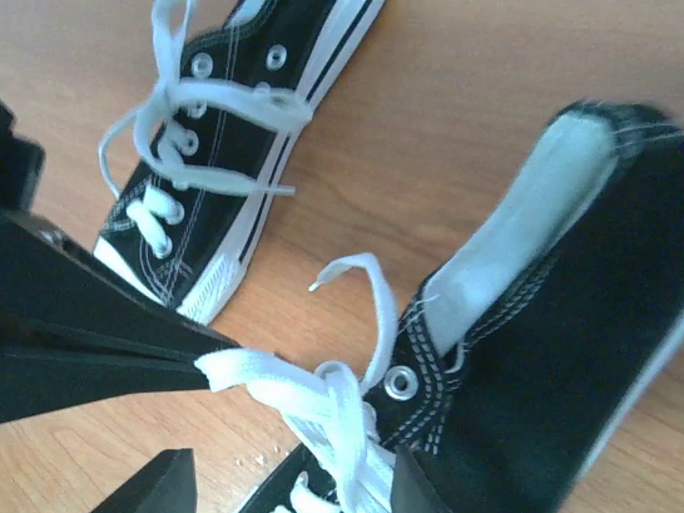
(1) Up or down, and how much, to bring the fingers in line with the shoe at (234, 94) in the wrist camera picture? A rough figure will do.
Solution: up 6 centimeters
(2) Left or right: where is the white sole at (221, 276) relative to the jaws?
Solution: left
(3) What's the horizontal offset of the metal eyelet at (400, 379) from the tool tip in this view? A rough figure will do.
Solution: right 3 centimeters
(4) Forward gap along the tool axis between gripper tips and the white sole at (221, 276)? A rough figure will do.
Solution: roughly 14 centimeters
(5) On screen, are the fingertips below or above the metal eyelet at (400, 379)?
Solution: below
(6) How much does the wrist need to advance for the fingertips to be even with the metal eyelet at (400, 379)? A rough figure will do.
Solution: roughly 5 centimeters
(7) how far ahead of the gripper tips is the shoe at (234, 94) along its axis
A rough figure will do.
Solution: roughly 14 centimeters
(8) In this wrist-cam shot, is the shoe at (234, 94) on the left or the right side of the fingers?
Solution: left
